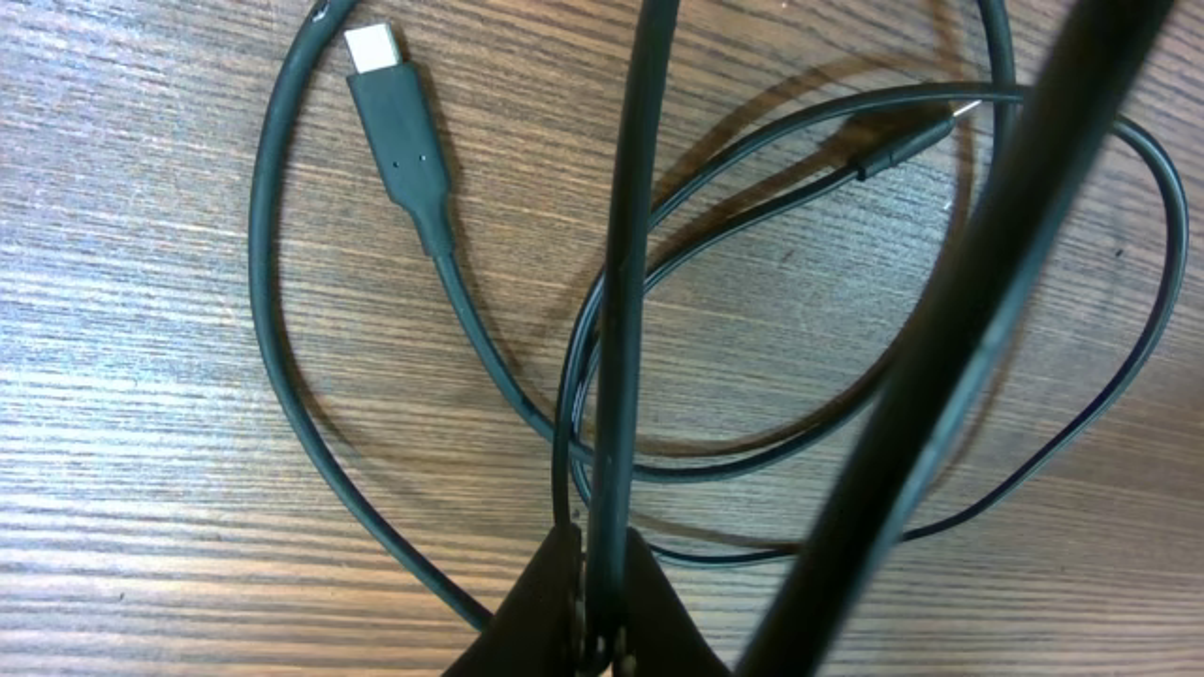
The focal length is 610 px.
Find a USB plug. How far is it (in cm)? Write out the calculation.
Position in the image: (386, 85)
Endpoints: (372, 151), (435, 130)
Apparent size = sqrt((435 - 372)^2 + (151 - 130)^2) = 66 px
Actual size ≈ 1.2 cm
Depth = focal length * actual size / apparent size = 610 * 1.2 / 66 = 11.1 cm
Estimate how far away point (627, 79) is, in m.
0.12
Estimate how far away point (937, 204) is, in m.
0.15
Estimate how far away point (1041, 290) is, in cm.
16.5
